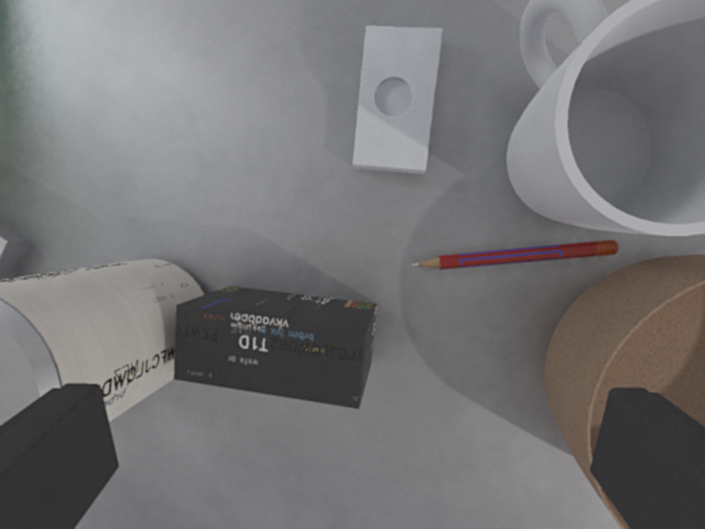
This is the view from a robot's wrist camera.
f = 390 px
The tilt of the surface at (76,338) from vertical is 0°.
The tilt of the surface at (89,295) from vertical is 0°.
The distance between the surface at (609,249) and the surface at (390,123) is 126 mm.
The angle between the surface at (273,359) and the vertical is 90°.
